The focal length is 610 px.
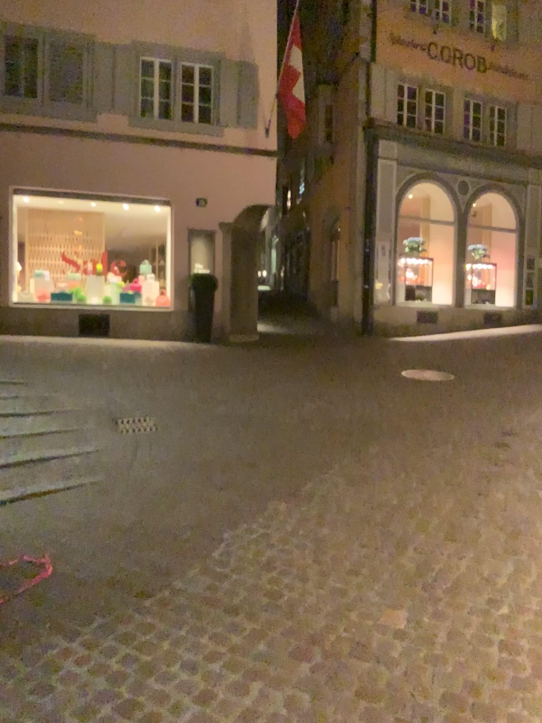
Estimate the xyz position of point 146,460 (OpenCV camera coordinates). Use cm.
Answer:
(-97, 84, 478)

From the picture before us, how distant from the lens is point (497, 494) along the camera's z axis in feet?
13.6

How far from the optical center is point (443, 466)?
4.70 meters

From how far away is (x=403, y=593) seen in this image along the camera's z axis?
2.93 meters

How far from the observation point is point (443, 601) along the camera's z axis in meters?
2.85

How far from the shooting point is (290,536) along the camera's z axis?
11.7 ft

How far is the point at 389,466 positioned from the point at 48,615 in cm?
279

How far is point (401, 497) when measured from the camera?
163 inches

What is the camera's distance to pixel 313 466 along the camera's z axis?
4.75 meters

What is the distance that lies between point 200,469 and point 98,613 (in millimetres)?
1906

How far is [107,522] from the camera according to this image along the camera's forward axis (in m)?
3.71

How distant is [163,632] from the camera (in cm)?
263

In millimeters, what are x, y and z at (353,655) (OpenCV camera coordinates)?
(338, 1229, 2473)

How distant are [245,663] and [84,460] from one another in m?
2.70

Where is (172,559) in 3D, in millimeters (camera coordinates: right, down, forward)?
(-528, 1112, 3281)

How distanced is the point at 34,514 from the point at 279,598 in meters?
1.77

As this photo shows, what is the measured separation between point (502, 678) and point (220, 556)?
1.54 meters
